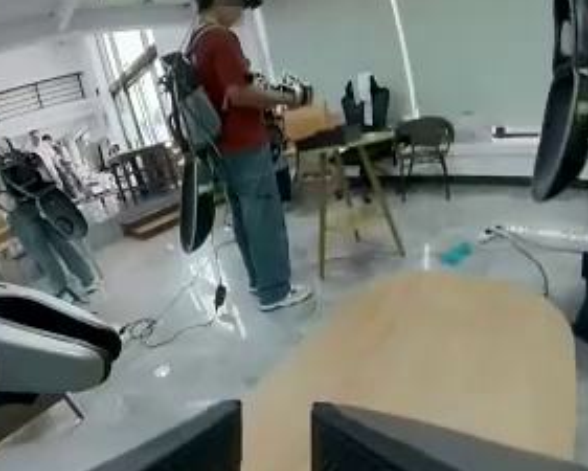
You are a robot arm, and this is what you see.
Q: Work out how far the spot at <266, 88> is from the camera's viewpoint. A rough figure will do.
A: 4 feet
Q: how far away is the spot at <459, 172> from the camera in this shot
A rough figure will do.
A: 9 feet
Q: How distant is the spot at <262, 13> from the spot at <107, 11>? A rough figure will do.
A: 6 feet
